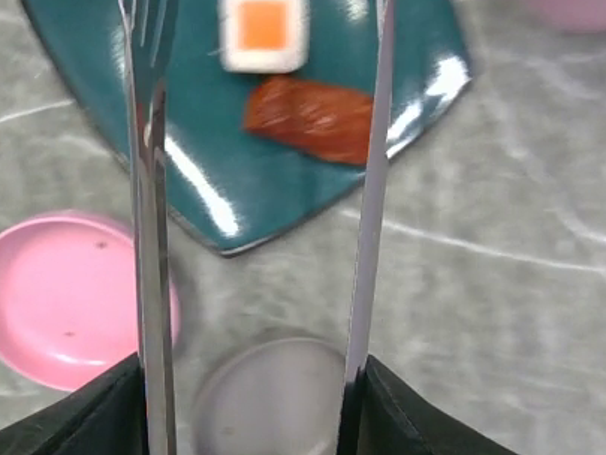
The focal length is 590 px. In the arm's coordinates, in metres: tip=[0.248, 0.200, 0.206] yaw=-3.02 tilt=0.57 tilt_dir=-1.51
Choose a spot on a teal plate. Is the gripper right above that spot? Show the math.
Teal plate: pixel (243, 189)
Where the gripper would land: (254, 225)
Error right in the image ~ -0.006 m
Error up in the image ~ 0.019 m
Image right, in the arm's axes = (cos(yaw), sin(yaw)) = (cos(-3.02), sin(-3.02)) = (-0.993, -0.121)
Image up, in the arm's axes = (-sin(yaw), cos(yaw)) = (0.121, -0.993)
Move = error right * image right + error up * image up = -0.006 * (-0.993, -0.121) + 0.019 * (0.121, -0.993) = (0.008, -0.018) m
Goal = tip + move = (0.248, 0.200) + (0.008, -0.018) = (0.256, 0.182) m
Length of the move = sqrt(0.008**2 + (-0.018)**2) = 0.01970 m
Lined up (within 0.02 m)? 0.01970 < 0.02, so yes
